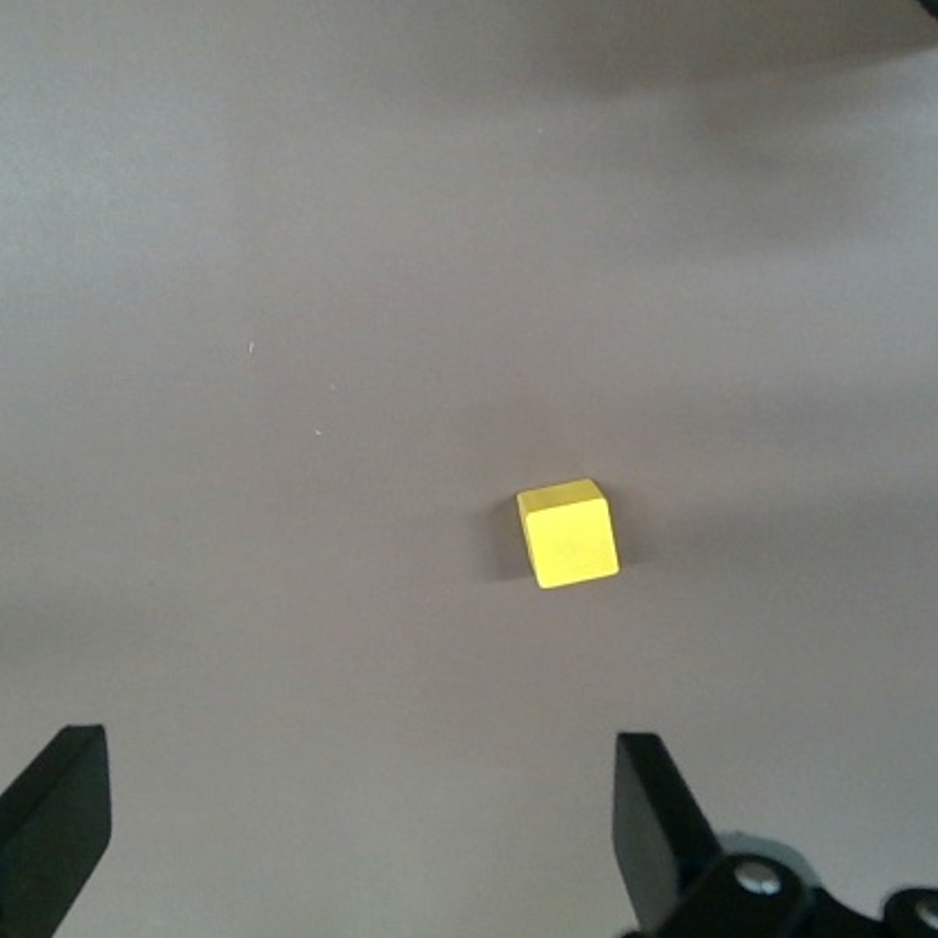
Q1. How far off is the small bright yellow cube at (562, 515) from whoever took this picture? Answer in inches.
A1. Roughly 20.3 in.

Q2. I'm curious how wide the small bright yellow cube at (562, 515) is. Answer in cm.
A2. Roughly 5.2 cm.

